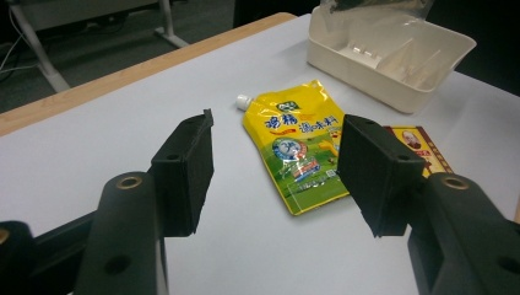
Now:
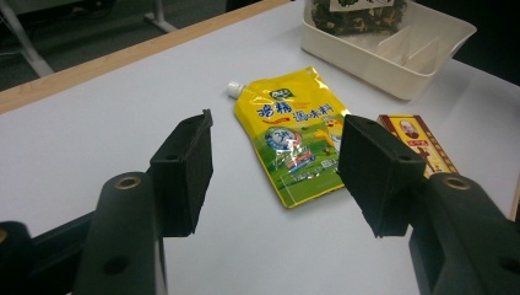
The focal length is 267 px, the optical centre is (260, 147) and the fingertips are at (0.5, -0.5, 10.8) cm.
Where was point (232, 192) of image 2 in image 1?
[240, 199]
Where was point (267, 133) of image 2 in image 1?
[274, 144]
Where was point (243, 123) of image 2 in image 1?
[251, 134]
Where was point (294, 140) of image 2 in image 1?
[300, 151]
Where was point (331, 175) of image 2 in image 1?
[336, 183]
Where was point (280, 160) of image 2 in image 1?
[286, 169]
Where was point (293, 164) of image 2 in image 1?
[299, 173]
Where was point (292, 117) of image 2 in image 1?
[298, 128]
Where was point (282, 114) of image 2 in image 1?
[288, 126]
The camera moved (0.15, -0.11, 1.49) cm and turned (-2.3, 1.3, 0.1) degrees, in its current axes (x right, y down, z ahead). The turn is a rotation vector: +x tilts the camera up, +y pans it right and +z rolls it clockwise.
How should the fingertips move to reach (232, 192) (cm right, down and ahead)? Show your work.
Match in image 1: (240, 199)
Lens distortion: small
Corrected for the turn = (240, 199) rotated by (2.3, -1.3, -0.1) degrees = (234, 188)
Parallax in y = 188 - 192 = -4 px, too small to triangulate
Estimated depth: about 27.6 cm
Right of the camera = (x - centre x) * depth / focal length = (232 - 260) * 27.6 / 267 = -2.9 cm
Down from the camera = (y - centre y) * depth / focal length = (192 - 147) * 27.6 / 267 = 4.7 cm
From the fingertips = (right, down, depth) - fingertips = (-2.9, 4.7, 27.6) - (0.5, -0.5, 10.8) = (-3.4, 5.2, 16.8) cm
Between the fingers? no
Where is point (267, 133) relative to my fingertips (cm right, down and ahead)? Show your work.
Match in image 1: (274, 144)
Lens distortion: small
Corrected for the turn = (274, 144) rotated by (2.3, -1.3, -0.1) degrees = (268, 133)
Parallax in x = 268 - 267 = 1 px, too small to triangulate
Estimated depth: about 31.2 cm
Right of the camera = (x - centre x) * depth / focal length = (267 - 260) * 31.2 / 267 = 0.8 cm
Down from the camera = (y - centre y) * depth / focal length = (133 - 147) * 31.2 / 267 = -1.6 cm
From the fingertips = (right, down, depth) - fingertips = (0.8, -1.6, 31.2) - (0.5, -0.5, 10.8) = (0.3, -1.1, 20.4) cm
Between the fingers? no
